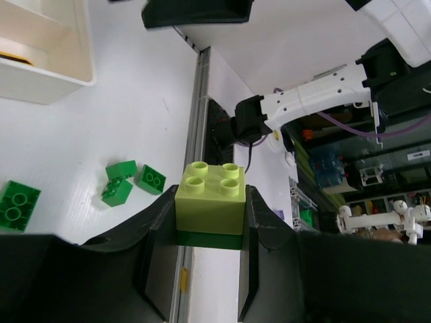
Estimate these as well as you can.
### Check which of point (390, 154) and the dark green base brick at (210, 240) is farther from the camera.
Point (390, 154)

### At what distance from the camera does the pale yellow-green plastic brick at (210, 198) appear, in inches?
4.7 in

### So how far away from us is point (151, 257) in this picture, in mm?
77 mm

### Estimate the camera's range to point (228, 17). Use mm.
198 mm

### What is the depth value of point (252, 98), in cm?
55.8 cm

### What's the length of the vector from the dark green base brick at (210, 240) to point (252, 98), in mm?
472 mm

